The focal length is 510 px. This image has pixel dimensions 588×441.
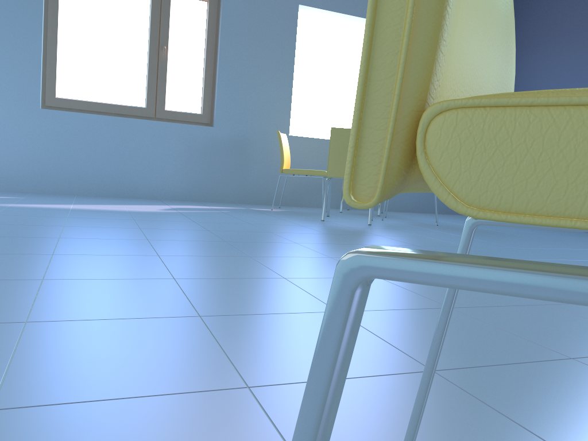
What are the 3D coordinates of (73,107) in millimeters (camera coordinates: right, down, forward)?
(-1899, -978, 4391)

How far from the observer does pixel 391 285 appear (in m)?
1.67

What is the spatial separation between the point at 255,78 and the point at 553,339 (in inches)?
164

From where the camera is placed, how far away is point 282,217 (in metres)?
3.87

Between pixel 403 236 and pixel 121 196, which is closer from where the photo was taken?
pixel 403 236

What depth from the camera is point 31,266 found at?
1.53 metres

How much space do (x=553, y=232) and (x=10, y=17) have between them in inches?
191

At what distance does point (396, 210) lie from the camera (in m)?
5.65

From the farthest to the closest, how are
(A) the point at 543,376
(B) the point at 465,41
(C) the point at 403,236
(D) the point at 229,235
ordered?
1. (C) the point at 403,236
2. (D) the point at 229,235
3. (A) the point at 543,376
4. (B) the point at 465,41

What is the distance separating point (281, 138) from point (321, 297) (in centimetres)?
316

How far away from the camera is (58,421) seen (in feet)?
2.15

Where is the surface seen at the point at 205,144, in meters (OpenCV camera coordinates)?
(-0.83, -0.71, 4.79)

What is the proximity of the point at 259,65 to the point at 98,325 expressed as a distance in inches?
166

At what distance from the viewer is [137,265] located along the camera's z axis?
1670 mm

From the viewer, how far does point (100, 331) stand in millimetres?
1006

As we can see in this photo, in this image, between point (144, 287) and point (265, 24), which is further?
point (265, 24)

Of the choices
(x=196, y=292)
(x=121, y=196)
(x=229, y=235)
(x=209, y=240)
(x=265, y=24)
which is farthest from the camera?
(x=265, y=24)

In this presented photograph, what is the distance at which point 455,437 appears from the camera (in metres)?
0.69

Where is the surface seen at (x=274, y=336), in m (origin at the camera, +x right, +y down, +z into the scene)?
(-0.04, 0.24, 1.06)

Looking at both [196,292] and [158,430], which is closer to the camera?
[158,430]

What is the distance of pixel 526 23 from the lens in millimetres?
5469

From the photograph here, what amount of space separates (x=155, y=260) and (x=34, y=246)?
1.57 feet

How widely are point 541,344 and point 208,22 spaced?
14.3ft
